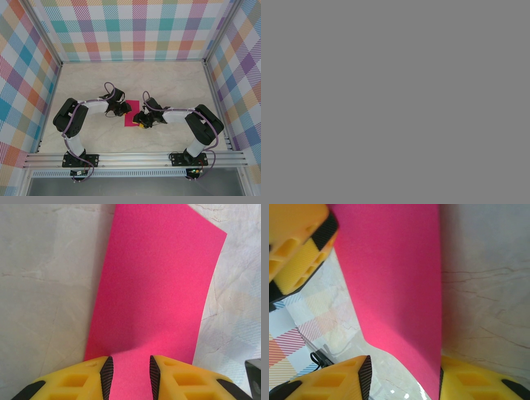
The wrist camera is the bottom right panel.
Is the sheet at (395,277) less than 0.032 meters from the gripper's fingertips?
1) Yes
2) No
2

